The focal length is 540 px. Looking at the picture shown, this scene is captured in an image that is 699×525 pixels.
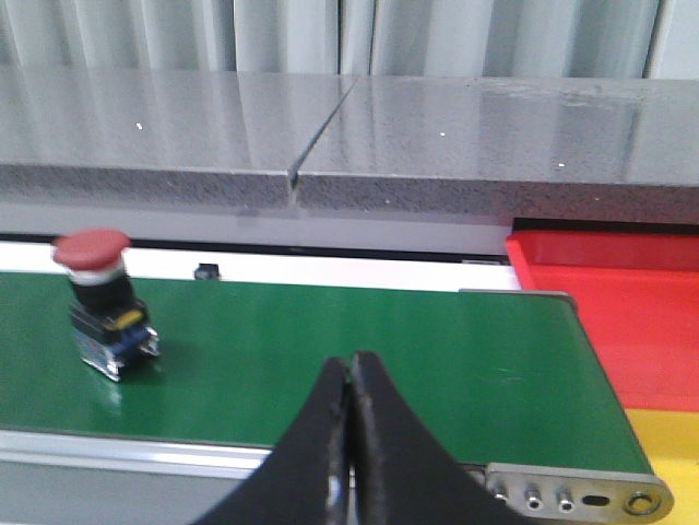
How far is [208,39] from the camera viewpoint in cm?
110.4

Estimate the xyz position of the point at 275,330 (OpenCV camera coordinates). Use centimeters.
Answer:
(-4.4, 5.1, 34.0)

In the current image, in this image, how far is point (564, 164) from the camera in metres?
0.54

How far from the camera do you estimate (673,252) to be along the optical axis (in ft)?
1.71

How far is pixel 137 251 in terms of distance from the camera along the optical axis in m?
0.59

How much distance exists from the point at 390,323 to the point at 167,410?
14.2 centimetres

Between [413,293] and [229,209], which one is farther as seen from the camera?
[229,209]

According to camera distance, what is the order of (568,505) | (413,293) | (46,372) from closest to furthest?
(568,505), (46,372), (413,293)

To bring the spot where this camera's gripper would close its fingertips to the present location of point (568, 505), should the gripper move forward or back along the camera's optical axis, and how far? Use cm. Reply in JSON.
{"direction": "forward", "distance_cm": 12.5}

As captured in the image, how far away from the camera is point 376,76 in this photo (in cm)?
103.1

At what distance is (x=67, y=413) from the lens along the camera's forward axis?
27.7 centimetres

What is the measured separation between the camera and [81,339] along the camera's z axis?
30.2 cm

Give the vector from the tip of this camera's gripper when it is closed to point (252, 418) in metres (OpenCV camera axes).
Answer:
(-0.050, 0.053, 0.156)

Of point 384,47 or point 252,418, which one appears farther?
point 384,47

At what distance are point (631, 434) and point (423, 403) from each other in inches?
3.92

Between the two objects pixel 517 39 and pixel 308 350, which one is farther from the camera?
pixel 517 39

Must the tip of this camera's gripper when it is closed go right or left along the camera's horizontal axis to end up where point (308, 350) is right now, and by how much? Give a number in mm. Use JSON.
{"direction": "left", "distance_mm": 25}

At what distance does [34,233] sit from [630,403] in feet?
1.98

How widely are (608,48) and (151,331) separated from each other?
111.6cm

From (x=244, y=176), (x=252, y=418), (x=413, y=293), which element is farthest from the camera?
(x=244, y=176)

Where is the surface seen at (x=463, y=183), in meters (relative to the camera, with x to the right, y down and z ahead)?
(0.111, -0.063, 0.508)

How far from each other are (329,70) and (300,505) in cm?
113.0

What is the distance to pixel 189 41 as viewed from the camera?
114.3 cm

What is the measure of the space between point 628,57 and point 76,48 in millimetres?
1135

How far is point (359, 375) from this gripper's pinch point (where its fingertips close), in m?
0.02

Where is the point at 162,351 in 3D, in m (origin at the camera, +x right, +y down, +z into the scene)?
(-0.109, 0.060, 0.321)

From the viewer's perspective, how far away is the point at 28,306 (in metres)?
0.37
